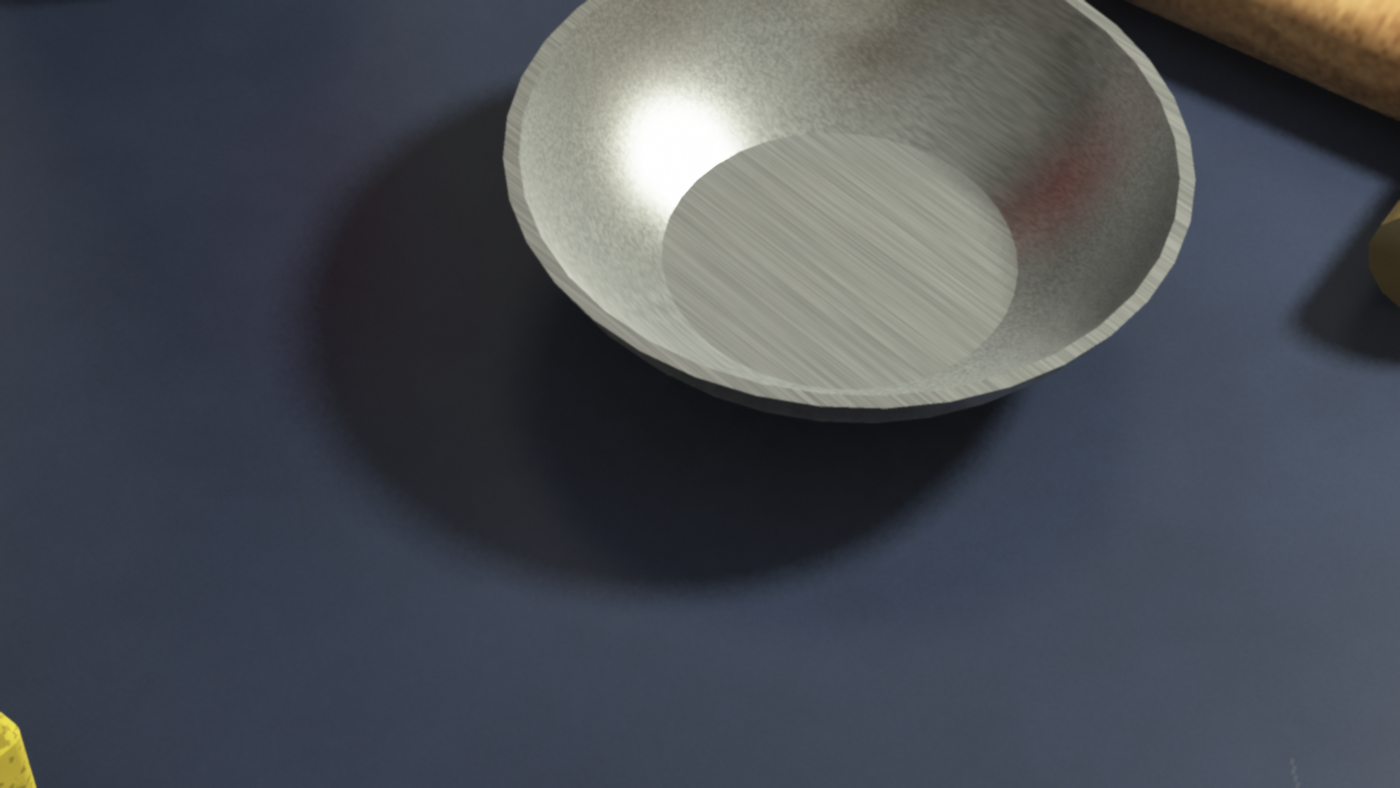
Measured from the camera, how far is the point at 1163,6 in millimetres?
600

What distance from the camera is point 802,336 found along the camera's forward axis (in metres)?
0.541

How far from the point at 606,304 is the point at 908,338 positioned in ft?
0.203

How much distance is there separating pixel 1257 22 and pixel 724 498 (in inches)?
6.55

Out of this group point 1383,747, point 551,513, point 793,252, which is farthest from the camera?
point 793,252

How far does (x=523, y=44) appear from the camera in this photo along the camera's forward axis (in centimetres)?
60.2

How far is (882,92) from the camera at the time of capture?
58.0 centimetres

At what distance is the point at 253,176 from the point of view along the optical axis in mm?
573

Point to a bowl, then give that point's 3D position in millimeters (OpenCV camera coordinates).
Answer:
(850, 192), at (31, -42, 568)

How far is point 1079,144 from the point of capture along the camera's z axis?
1.836 feet

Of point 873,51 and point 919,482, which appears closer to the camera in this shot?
point 919,482

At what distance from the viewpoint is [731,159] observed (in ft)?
1.882

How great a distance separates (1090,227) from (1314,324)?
0.163 feet

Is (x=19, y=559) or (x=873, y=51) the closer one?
(x=19, y=559)

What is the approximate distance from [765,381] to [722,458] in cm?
1.8

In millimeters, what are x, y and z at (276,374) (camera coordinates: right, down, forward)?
(-83, -4, 537)

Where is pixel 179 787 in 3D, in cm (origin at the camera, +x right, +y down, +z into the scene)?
(-9.0, 6.8, 47.4)

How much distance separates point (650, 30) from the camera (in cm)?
56.8
